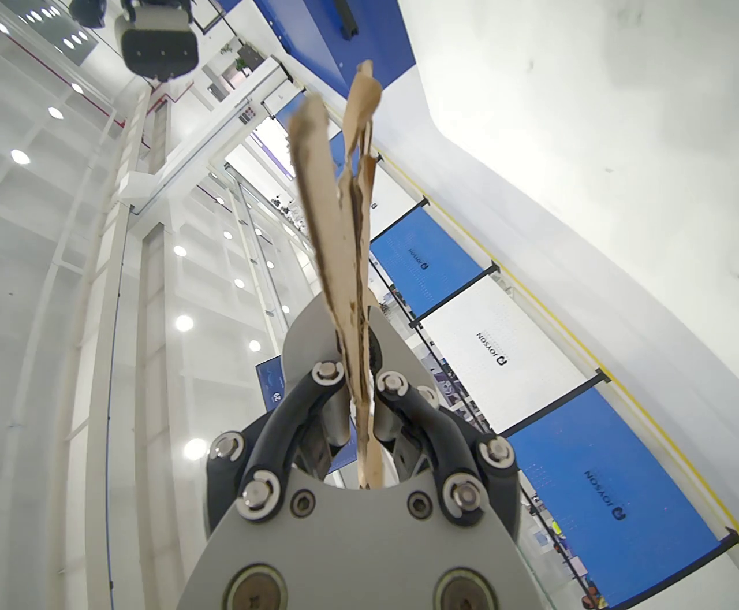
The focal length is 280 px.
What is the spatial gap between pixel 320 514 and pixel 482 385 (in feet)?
9.319

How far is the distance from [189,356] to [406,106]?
4230 millimetres

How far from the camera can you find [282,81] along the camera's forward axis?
5.290m

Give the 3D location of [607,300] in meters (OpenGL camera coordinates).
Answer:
(1.471, 0.070, -1.575)

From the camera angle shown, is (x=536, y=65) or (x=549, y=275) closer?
(x=536, y=65)

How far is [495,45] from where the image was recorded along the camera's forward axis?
0.339 meters

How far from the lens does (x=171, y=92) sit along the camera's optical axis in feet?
20.256

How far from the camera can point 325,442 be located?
9.3 cm

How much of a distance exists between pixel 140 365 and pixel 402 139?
4720mm

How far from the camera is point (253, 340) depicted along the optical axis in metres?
5.175

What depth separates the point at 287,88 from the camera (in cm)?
530.7

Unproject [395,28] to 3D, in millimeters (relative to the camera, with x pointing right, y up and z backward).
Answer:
(70, 563, -513)

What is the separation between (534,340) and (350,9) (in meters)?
2.760

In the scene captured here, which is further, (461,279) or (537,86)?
(461,279)

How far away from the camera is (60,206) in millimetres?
4074

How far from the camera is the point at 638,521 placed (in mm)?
1749

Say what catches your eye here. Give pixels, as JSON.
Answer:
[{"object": "carton", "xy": [342, 244]}]

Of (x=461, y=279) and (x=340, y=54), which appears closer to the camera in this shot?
(x=340, y=54)
